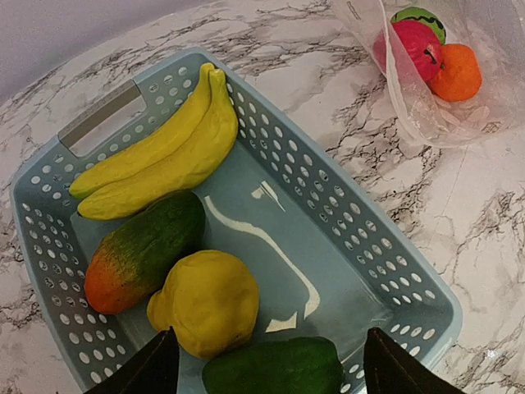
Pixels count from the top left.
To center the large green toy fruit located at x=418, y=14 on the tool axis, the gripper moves 19.0 centimeters right and 19.6 centimeters up.
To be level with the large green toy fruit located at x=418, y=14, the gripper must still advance 27.3 centimeters.
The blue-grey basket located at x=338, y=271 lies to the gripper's right.
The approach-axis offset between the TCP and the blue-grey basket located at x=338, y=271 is 11.4 centimeters.
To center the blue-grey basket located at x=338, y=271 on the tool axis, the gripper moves 5.7 centimeters right and 5.6 centimeters down.
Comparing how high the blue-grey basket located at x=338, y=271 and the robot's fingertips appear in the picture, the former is higher.
